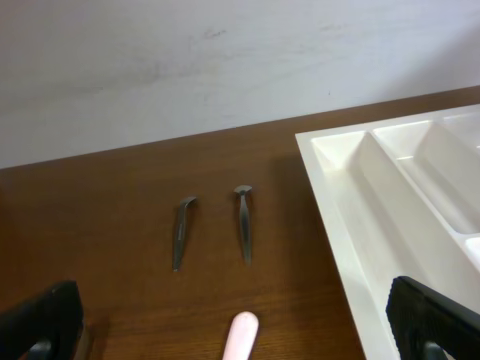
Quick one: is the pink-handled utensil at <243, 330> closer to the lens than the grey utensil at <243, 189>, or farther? closer
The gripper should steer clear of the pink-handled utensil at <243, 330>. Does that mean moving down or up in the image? up
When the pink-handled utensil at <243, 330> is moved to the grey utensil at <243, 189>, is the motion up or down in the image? up
